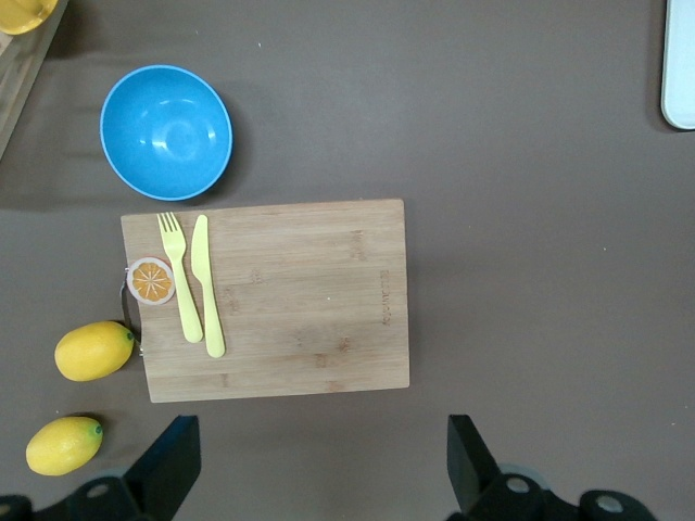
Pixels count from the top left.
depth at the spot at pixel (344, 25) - 46 centimetres
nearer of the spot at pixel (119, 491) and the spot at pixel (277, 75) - the spot at pixel (119, 491)
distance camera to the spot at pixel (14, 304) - 51 centimetres
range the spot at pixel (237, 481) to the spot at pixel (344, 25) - 59 centimetres
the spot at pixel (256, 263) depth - 50 centimetres
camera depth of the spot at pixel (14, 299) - 51 centimetres
